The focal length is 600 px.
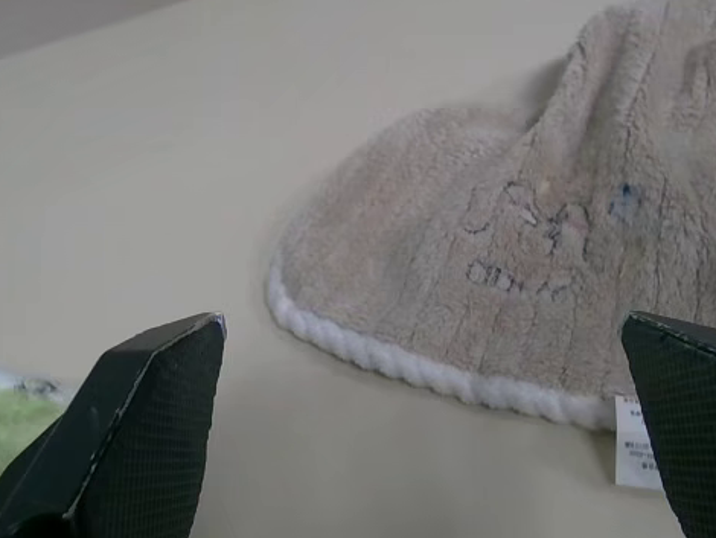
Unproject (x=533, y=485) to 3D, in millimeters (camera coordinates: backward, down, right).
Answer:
(-152, 56, 45)

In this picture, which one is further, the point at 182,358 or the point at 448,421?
the point at 448,421

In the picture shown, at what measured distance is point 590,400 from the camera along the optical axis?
0.536 ft

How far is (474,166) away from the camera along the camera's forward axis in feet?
0.754

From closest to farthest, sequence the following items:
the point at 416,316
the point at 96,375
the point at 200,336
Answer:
the point at 96,375 < the point at 200,336 < the point at 416,316

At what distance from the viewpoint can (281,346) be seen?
20.3 centimetres

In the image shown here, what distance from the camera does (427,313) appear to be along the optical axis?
0.195 metres

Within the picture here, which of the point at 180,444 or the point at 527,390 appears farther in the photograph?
the point at 527,390

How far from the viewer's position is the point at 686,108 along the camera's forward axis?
0.193 meters

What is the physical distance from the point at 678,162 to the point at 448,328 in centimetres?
8.5

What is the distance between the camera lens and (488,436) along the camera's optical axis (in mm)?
165

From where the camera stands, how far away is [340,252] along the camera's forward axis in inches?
8.80

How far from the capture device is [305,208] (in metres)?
0.245

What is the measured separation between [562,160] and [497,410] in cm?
9.4

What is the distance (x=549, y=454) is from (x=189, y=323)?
107 mm

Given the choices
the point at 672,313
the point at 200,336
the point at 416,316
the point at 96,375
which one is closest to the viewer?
the point at 96,375

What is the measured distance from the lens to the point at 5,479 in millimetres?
61

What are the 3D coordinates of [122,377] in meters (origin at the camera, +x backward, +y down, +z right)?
(-0.071, 0.013, -0.028)

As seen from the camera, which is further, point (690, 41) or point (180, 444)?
point (690, 41)

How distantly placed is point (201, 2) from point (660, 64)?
0.370 meters

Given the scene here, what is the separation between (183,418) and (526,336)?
0.123 meters

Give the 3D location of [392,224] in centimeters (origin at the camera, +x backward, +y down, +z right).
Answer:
(-22.5, -1.6, 1.3)

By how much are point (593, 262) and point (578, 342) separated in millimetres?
27
